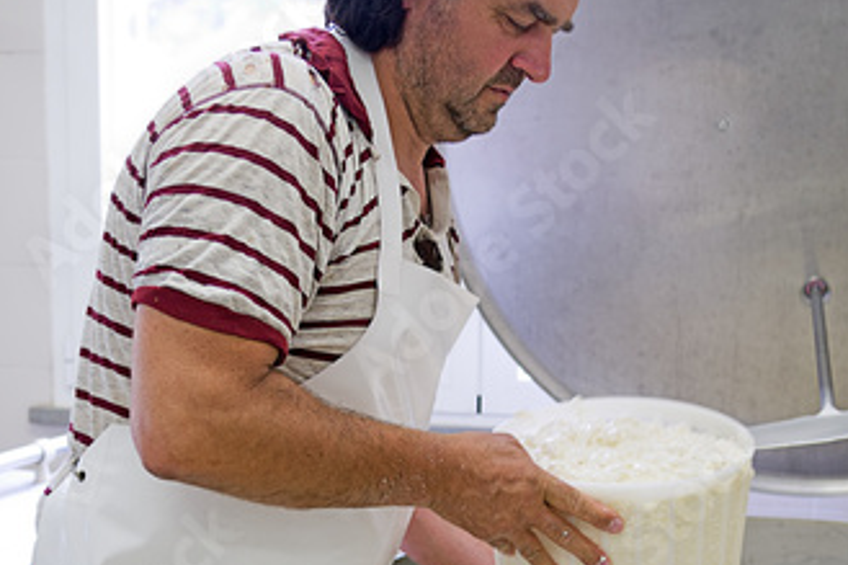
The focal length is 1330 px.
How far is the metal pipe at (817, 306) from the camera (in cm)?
163.8
